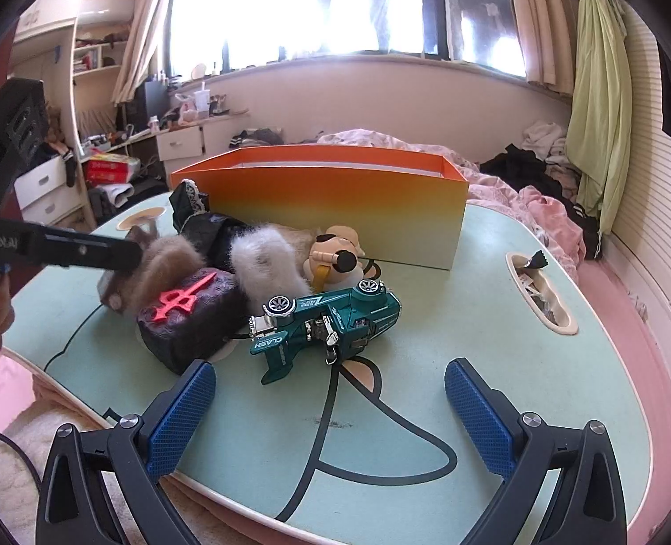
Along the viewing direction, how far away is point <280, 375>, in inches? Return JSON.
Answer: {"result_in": 4.6}
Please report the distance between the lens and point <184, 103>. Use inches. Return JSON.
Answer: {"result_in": 52.7}
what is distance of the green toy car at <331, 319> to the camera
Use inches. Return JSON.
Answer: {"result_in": 4.5}
